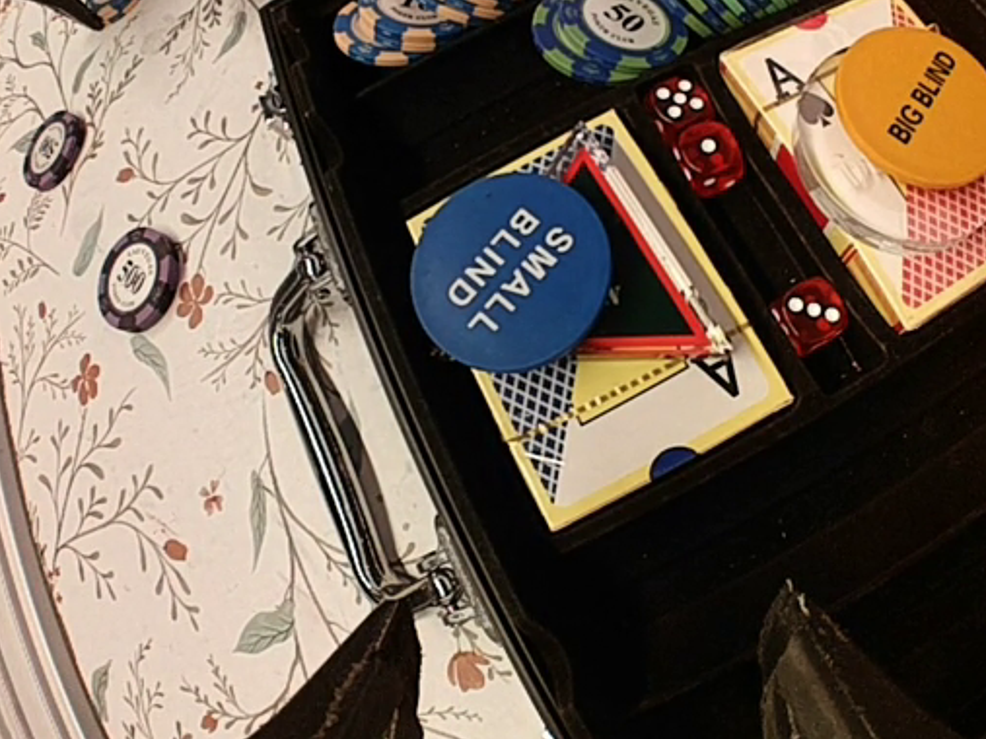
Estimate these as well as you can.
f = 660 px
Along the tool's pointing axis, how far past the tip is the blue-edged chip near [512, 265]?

Roughly 78 mm.

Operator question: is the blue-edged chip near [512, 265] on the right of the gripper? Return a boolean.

false

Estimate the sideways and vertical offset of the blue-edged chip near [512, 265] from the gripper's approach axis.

17 mm left, 28 mm up.

